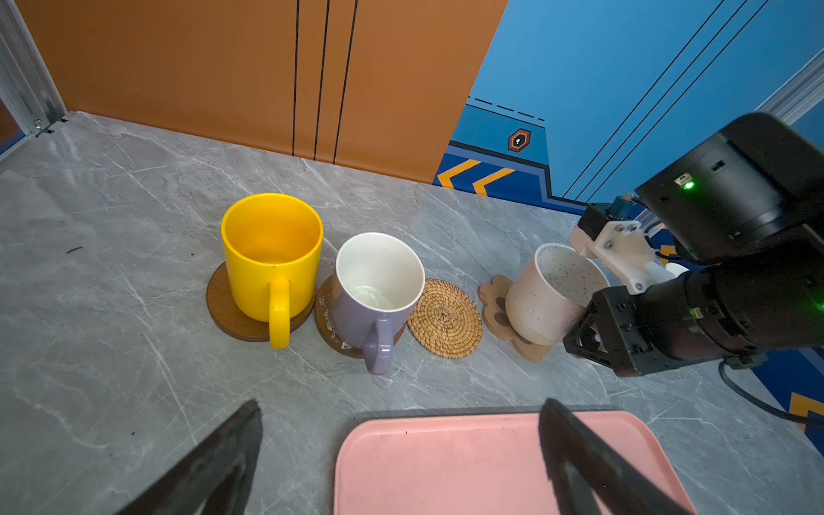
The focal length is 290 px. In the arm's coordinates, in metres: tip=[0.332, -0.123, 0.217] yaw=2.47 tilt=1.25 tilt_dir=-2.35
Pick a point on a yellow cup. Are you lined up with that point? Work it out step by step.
Yellow cup: at (273, 226)
Spot straight below the gripper: (319, 500)
Gap right in the image ≈ -0.093 m
Gap up in the image ≈ 0.192 m
Image right, in the arm's axes = (cos(yaw), sin(yaw)) = (cos(2.47), sin(2.47)) = (-0.783, 0.622)
Image up, in the arm's axes = (-sin(yaw), cos(yaw)) = (-0.622, -0.783)
Move = gap right · image right + gap up · image up = -0.093 · (-0.783, 0.622) + 0.192 · (-0.622, -0.783) = (-0.047, -0.208) m
Target = tip + move = (0.332, -0.123) + (-0.047, -0.208) = (0.285, -0.331) m
Length of the move = √((-0.047)² + (-0.208)²) = 0.213 m
Lined up (within 0.02 m)? 0.213 ≥ 0.02, so no
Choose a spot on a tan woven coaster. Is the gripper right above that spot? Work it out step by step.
Tan woven coaster: at (444, 319)
Spot straight below the gripper: (319, 500)
Gap right in the image ≈ 0.125 m
Gap up in the image ≈ 0.174 m
Image right, in the arm's axes = (cos(yaw), sin(yaw)) = (cos(2.47), sin(2.47)) = (-0.783, 0.622)
Image up, in the arm's axes = (-sin(yaw), cos(yaw)) = (-0.622, -0.783)
Move = gap right · image right + gap up · image up = 0.125 · (-0.783, 0.622) + 0.174 · (-0.622, -0.783) = (-0.206, -0.058) m
Target = tip + move = (0.332, -0.123) + (-0.206, -0.058) = (0.126, -0.181) m
Length of the move = √((-0.206)² + (-0.058)²) = 0.214 m
Lined up (within 0.02 m)? 0.214 ≥ 0.02, so no
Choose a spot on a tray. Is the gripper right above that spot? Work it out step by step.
Tray: at (453, 465)
Spot straight below the gripper: (319, 500)
Gap right in the image ≈ 0.120 m
Gap up in the image ≈ 0.026 m
Image right, in the arm's axes = (cos(yaw), sin(yaw)) = (cos(2.47), sin(2.47)) = (-0.783, 0.622)
Image up, in the arm's axes = (-sin(yaw), cos(yaw)) = (-0.622, -0.783)
Move = gap right · image right + gap up · image up = 0.120 · (-0.783, 0.622) + 0.026 · (-0.622, -0.783) = (-0.110, 0.054) m
Target = tip + move = (0.332, -0.123) + (-0.110, 0.054) = (0.222, -0.069) m
Length of the move = √((-0.110)² + 0.054²) = 0.123 m
Lined up (within 0.02 m)? 0.123 ≥ 0.02, so no
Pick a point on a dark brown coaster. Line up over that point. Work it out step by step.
Dark brown coaster: at (236, 324)
Spot straight below the gripper: (319, 500)
Gap right in the image ≈ -0.106 m
Gap up in the image ≈ 0.124 m
Image right, in the arm's axes = (cos(yaw), sin(yaw)) = (cos(2.47), sin(2.47)) = (-0.783, 0.622)
Image up, in the arm's axes = (-sin(yaw), cos(yaw)) = (-0.622, -0.783)
Move = gap right · image right + gap up · image up = -0.106 · (-0.783, 0.622) + 0.124 · (-0.622, -0.783) = (0.006, -0.163) m
Target = tip + move = (0.332, -0.123) + (0.006, -0.163) = (0.338, -0.286) m
Length of the move = √(0.006² + (-0.163)²) = 0.163 m
Lined up to begin with (within 0.02 m)? 0.163 ≥ 0.02, so no
